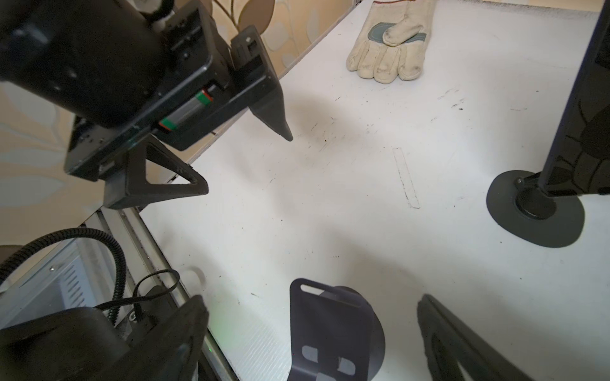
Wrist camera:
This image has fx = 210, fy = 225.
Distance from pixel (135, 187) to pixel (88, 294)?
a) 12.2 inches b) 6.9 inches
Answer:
a
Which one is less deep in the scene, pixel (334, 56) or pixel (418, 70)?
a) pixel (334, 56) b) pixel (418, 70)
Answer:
b
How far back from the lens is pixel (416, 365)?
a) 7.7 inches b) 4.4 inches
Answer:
a
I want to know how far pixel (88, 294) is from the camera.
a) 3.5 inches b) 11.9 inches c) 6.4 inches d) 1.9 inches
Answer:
b
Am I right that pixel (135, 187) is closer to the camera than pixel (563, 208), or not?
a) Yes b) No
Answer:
a
